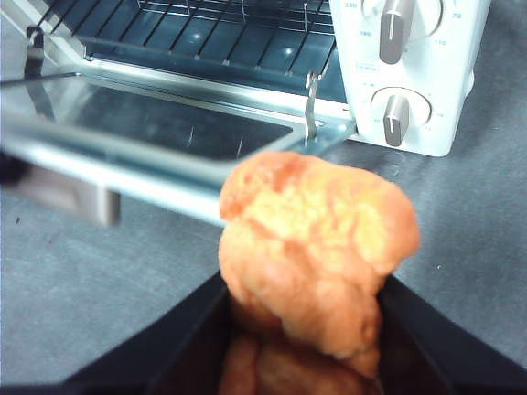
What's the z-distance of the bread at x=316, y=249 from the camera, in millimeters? The depth of the bread at x=316, y=249 is 87 millimeters.
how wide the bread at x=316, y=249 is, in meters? From the image, the width of the bread at x=316, y=249 is estimated at 0.037 meters.
